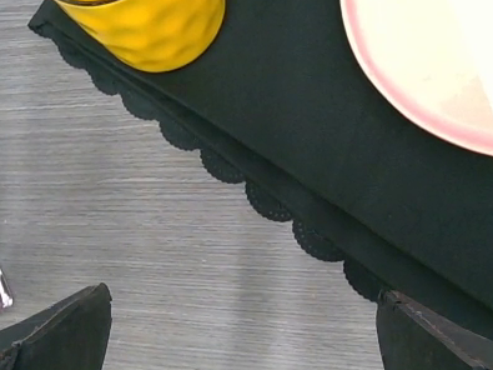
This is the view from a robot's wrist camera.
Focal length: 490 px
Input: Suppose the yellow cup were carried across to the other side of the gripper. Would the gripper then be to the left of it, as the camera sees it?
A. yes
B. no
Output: A
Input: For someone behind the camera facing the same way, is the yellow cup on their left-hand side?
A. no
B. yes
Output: B
